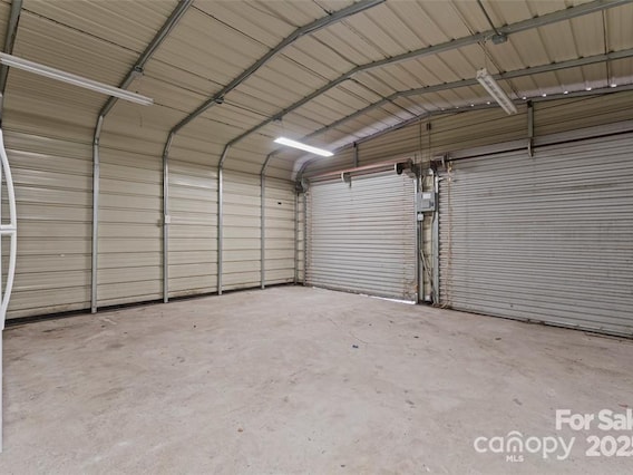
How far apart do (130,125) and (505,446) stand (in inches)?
273

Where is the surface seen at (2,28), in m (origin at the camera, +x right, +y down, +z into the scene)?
(-3.51, -2.34, 3.47)

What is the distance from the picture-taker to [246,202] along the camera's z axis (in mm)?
8190

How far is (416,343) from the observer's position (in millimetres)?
4115

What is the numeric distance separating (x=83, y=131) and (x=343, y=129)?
508 centimetres

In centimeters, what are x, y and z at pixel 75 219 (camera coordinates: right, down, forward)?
(-428, -33, 552)

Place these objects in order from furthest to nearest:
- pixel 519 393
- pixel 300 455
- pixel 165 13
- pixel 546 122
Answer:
pixel 546 122 → pixel 165 13 → pixel 519 393 → pixel 300 455

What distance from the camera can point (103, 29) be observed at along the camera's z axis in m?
3.62

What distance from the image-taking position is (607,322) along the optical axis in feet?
15.2

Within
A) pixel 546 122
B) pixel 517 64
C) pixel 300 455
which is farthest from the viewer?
pixel 546 122

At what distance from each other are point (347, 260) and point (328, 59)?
483 centimetres

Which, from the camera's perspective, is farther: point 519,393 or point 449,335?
point 449,335

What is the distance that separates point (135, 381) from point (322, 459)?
80.0 inches

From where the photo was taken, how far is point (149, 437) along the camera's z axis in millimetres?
2158

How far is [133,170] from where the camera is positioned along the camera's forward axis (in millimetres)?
6255

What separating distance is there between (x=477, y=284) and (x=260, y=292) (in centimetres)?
490

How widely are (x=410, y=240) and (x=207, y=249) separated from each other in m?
4.66

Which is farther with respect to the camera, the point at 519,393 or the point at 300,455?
the point at 519,393

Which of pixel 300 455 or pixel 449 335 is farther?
pixel 449 335

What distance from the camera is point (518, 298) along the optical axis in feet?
17.9

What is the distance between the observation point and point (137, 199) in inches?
248

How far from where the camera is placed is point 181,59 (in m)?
4.28

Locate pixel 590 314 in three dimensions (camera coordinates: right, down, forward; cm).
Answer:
(415, 118, 478)
